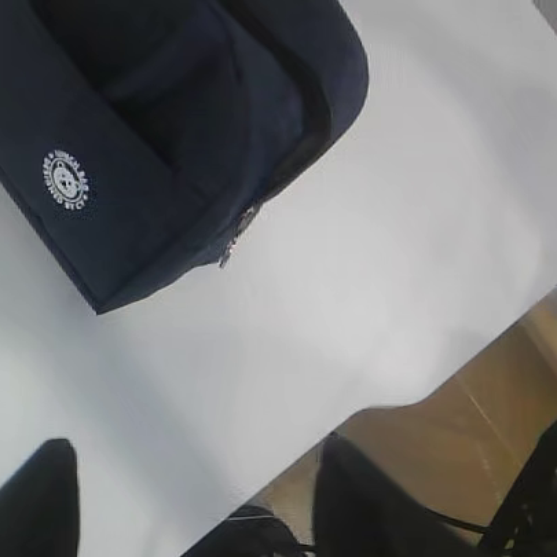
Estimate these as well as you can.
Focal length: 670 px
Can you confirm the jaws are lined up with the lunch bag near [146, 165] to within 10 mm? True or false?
False.

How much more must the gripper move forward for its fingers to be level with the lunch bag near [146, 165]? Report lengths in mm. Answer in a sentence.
Ignoring sideways offset, the lunch bag near [146, 165] is ahead of the fingertips along the gripper's pointing direction by 271 mm.

